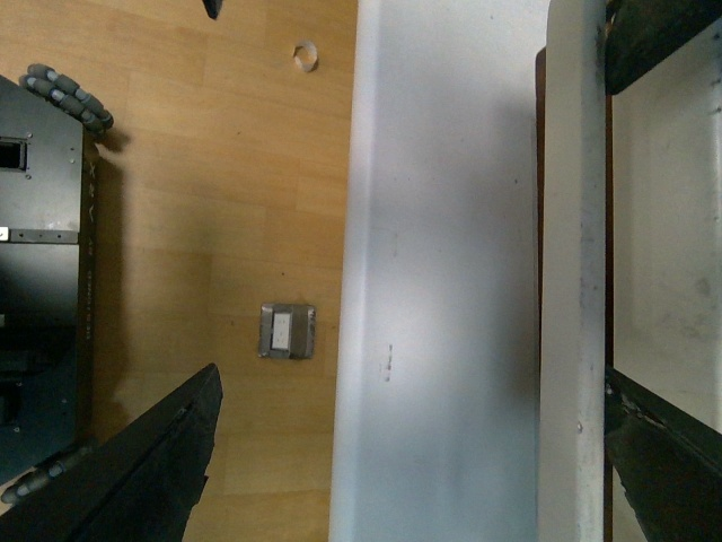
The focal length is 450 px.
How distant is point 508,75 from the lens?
12.12 inches

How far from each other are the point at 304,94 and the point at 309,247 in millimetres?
377

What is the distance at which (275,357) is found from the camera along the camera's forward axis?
3.252ft

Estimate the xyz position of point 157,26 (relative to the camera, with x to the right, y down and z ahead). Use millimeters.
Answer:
(-449, -549, 977)

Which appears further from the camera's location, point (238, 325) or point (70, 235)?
point (238, 325)

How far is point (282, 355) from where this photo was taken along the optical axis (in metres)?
0.996

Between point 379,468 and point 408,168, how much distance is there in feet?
0.574

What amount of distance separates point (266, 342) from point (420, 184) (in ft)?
2.557

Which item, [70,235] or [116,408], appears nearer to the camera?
[70,235]

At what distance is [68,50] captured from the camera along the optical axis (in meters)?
0.908

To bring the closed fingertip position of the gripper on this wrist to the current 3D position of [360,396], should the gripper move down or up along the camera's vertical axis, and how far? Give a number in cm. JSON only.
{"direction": "down", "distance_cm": 4.5}

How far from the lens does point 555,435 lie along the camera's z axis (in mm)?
93

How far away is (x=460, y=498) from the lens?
263mm

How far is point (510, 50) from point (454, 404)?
0.799 feet

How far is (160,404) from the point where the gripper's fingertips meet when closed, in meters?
0.048

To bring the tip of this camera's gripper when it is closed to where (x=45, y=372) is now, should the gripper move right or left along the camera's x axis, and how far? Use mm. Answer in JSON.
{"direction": "left", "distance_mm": 523}

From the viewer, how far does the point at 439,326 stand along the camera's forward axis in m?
0.270

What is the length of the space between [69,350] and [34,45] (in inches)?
24.62

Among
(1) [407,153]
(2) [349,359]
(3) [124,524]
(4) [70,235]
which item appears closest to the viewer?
(3) [124,524]

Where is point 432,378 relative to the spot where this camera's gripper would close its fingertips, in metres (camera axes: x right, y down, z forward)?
(0.034, 0.038, 0.164)

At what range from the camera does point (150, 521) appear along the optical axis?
73mm

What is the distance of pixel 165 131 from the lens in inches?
37.84

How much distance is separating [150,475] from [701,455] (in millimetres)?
88

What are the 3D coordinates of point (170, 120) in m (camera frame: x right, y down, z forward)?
(-0.414, -0.338, 0.968)

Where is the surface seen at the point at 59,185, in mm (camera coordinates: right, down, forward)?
(-511, -153, 751)

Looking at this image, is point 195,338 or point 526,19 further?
point 195,338

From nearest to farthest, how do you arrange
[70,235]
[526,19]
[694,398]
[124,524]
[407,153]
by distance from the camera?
1. [124,524]
2. [694,398]
3. [407,153]
4. [526,19]
5. [70,235]
